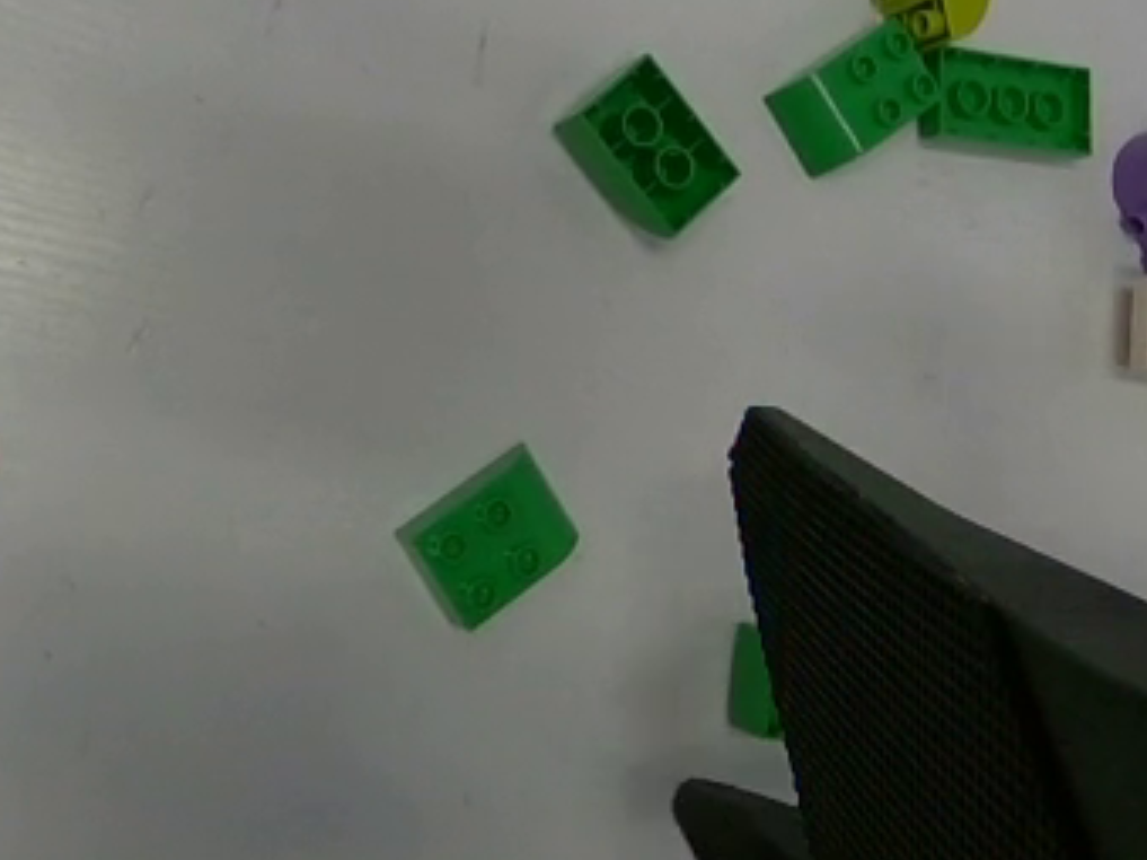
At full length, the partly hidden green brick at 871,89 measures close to 5 cm.
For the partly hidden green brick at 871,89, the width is 3 cm.
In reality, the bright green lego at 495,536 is 4 cm wide.
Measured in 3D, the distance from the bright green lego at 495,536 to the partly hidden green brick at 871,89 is 19 cm.
